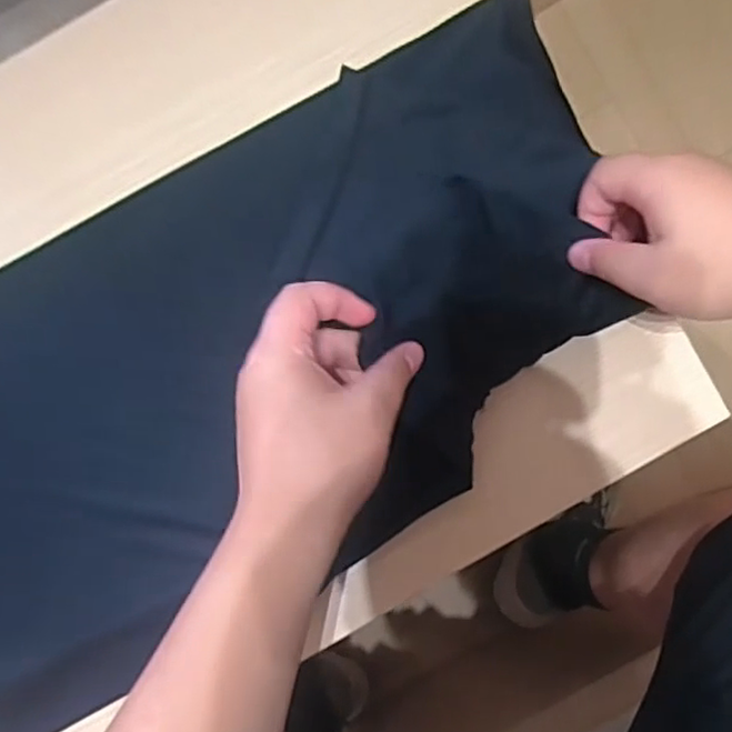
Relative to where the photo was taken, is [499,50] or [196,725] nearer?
[196,725]

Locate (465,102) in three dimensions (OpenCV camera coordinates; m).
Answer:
(0.063, -0.152, 0.441)

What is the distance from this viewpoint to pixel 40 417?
0.44 m

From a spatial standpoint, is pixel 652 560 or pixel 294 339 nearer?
pixel 294 339

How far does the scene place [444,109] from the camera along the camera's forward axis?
1.441 ft

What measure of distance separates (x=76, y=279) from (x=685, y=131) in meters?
0.81

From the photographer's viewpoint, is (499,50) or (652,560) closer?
(499,50)

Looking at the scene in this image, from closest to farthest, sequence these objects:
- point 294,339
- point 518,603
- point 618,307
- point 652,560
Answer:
point 294,339, point 618,307, point 652,560, point 518,603

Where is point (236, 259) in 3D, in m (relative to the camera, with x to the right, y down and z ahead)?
(-0.074, -0.059, 0.443)

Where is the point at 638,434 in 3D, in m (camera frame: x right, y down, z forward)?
(0.170, 0.045, 0.419)

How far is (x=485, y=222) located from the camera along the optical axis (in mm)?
404

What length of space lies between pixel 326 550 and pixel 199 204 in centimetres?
23.8

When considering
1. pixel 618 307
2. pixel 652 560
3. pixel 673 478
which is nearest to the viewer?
pixel 618 307

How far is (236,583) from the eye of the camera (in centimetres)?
29.6

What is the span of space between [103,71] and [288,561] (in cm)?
33.6

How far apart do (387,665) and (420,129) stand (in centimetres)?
70.1

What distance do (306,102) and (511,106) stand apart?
0.401 ft

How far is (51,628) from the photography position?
429mm

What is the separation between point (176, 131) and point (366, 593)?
0.30 meters

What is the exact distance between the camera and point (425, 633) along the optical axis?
90.4cm

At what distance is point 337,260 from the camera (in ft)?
1.42

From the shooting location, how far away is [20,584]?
0.43 metres

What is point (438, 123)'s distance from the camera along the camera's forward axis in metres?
0.44
